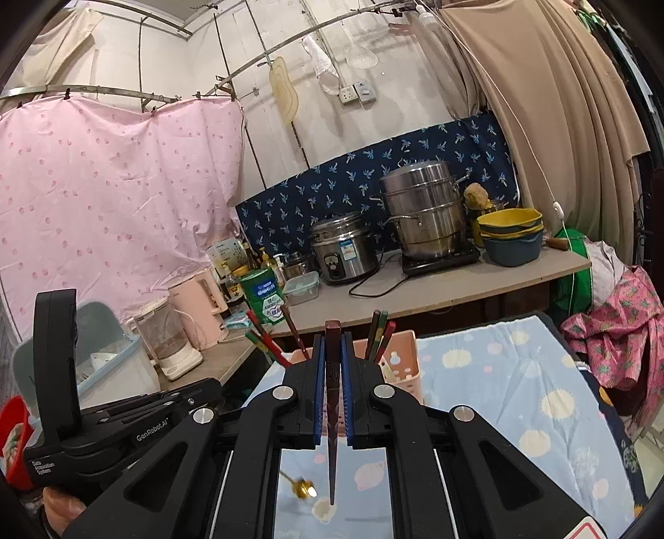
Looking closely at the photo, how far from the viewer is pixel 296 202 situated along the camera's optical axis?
1.263m

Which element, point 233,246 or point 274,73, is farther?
point 233,246

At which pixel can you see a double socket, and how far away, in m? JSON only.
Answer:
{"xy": [357, 93], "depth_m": 1.052}

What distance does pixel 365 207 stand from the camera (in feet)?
3.888

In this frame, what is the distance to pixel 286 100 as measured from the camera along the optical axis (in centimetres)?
95.5

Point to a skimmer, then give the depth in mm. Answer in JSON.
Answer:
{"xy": [361, 58], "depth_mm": 839}

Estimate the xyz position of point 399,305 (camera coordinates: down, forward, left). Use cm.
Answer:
(7.6, 70.9, -18.5)

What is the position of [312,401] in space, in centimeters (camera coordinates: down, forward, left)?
(3.8, 7.3, 0.7)

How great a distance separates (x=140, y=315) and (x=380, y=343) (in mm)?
686

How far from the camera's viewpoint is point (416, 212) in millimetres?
781

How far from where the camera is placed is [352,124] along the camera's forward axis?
3.771 feet

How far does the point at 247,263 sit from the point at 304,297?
53.9 cm

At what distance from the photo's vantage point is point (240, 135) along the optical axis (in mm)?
1263

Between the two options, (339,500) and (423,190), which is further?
(423,190)

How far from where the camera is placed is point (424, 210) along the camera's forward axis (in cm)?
76.8

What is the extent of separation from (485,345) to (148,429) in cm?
54.2

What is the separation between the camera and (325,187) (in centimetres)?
119.4

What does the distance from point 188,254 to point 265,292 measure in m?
0.481

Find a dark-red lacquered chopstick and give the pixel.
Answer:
(332, 414)

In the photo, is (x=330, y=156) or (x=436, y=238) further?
(x=330, y=156)
